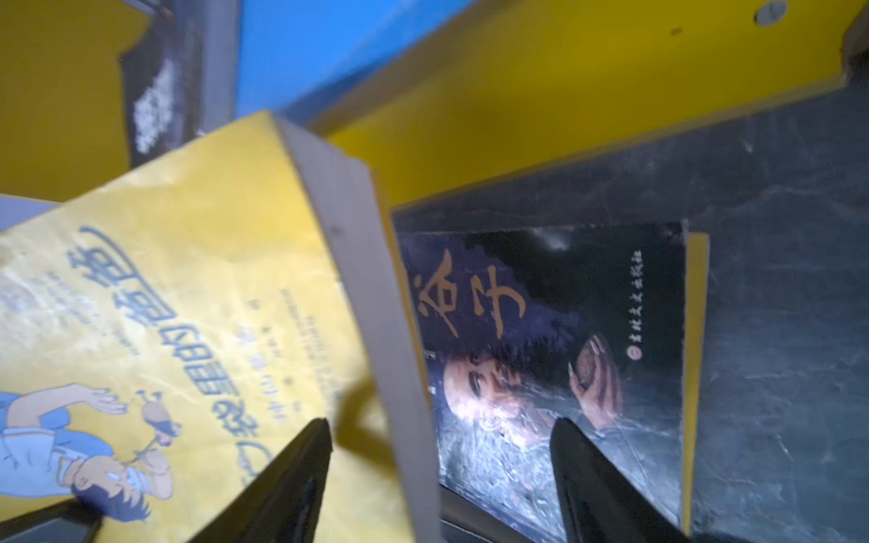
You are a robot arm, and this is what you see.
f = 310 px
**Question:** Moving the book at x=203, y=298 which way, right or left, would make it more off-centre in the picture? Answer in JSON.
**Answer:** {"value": "left"}

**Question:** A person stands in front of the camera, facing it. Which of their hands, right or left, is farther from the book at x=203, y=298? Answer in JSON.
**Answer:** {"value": "left"}

